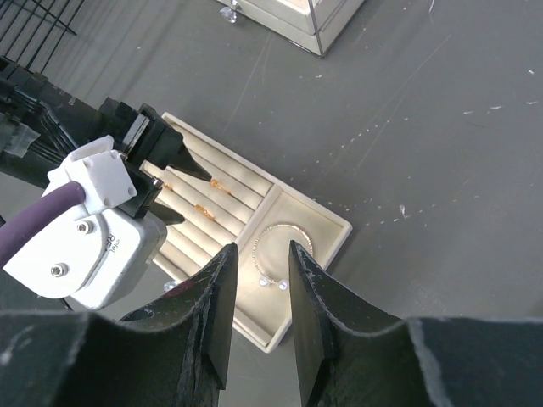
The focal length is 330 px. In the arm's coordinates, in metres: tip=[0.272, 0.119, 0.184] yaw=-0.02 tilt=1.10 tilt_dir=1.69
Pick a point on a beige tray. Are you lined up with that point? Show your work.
Beige tray: at (263, 201)
Spot straight below the gripper: (312, 265)
Offset right in the picture ≈ -0.043 m
Offset up in the picture ≈ 0.060 m
Picture right, in the arm's axes = (cos(yaw), sin(yaw)) = (cos(-0.02), sin(-0.02)) = (1.000, -0.020)
Picture up, in the arm's axes = (-sin(yaw), cos(yaw)) = (0.020, 1.000)
Move = offset right * picture right + offset up * picture up = -0.043 * (1.000, -0.020) + 0.060 * (0.020, 1.000) = (-0.042, 0.061) m
Goal = tip + move = (0.272, 0.119) + (-0.042, 0.061) = (0.230, 0.180) m
Length of the move = sqrt((-0.042)^2 + 0.061^2) = 0.074 m
Lined up (within 0.02 m)? 0.074 >= 0.02, so no
